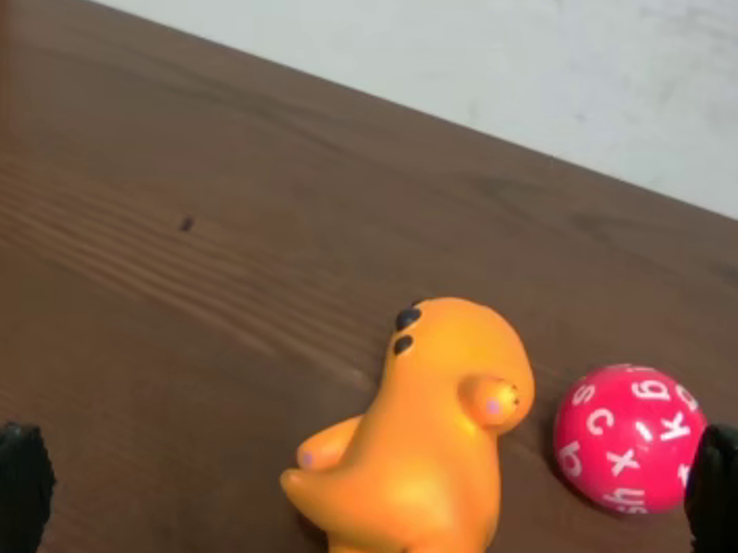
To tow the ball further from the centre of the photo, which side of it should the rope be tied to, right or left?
right
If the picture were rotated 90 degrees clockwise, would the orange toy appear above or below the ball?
above
